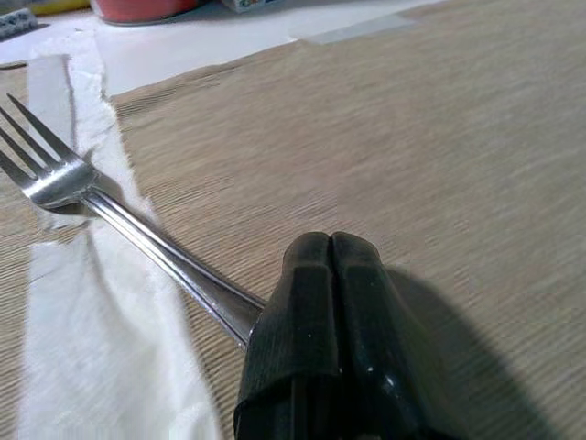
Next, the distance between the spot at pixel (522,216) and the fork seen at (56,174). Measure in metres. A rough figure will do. About 0.17 metres, straight-line.
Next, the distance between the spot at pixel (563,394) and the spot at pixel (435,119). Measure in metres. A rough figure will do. About 0.11 metres, straight-line.
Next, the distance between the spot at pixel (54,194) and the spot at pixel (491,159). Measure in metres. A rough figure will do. About 0.16 metres, straight-line.
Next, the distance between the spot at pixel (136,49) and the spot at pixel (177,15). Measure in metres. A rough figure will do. About 0.06 metres, straight-line.
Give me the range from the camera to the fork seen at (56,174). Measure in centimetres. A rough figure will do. Close to 14 centimetres.
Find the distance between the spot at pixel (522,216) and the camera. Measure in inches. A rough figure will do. About 5 inches from the camera.
